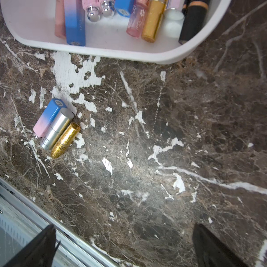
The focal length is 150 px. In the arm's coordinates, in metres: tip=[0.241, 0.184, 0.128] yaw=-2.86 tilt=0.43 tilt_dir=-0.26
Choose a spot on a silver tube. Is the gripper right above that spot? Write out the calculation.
Silver tube: pixel (58, 129)
Where the gripper would land: (157, 152)
Gap right in the picture ≈ -0.155 m
Gap up in the picture ≈ 0.020 m
Picture right, in the arm's axes = (cos(yaw), sin(yaw)) = (cos(-2.86), sin(-2.86)) = (-0.961, -0.278)
Picture up, in the arm's axes = (-sin(yaw), cos(yaw)) = (0.278, -0.961)
Move = gap right × picture right + gap up × picture up = -0.155 × (-0.961, -0.278) + 0.020 × (0.278, -0.961) = (0.155, 0.024) m
Target = tip + move = (0.241, 0.184) + (0.155, 0.024) = (0.396, 0.208) m
Distance to move = √(0.155² + 0.024²) = 0.157 m
Lined up (within 0.02 m)? 0.157 ≥ 0.02, so no
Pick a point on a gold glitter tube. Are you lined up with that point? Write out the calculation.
Gold glitter tube: pixel (66, 141)
Where the gripper would land: (157, 152)
Gap right in the picture ≈ -0.144 m
Gap up in the picture ≈ 0.003 m
Picture right, in the arm's axes = (cos(yaw), sin(yaw)) = (cos(-2.86), sin(-2.86)) = (-0.961, -0.278)
Picture up, in the arm's axes = (-sin(yaw), cos(yaw)) = (0.278, -0.961)
Move = gap right × picture right + gap up × picture up = -0.144 × (-0.961, -0.278) + 0.003 × (0.278, -0.961) = (0.139, 0.037) m
Target = tip + move = (0.241, 0.184) + (0.139, 0.037) = (0.380, 0.221) m
Distance to move = √(0.139² + 0.037²) = 0.144 m
Lined up (within 0.02 m)? 0.144 ≥ 0.02, so no
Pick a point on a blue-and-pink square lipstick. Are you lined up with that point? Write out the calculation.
Blue-and-pink square lipstick: pixel (49, 117)
Where the gripper would land: (157, 152)
Gap right in the picture ≈ -0.172 m
Gap up in the picture ≈ 0.036 m
Picture right, in the arm's axes = (cos(yaw), sin(yaw)) = (cos(-2.86), sin(-2.86)) = (-0.961, -0.278)
Picture up, in the arm's axes = (-sin(yaw), cos(yaw)) = (0.278, -0.961)
Move = gap right × picture right + gap up × picture up = -0.172 × (-0.961, -0.278) + 0.036 × (0.278, -0.961) = (0.175, 0.013) m
Target = tip + move = (0.241, 0.184) + (0.175, 0.013) = (0.416, 0.197) m
Distance to move = √(0.175² + 0.013²) = 0.175 m
Lined up (within 0.02 m)? 0.175 ≥ 0.02, so no
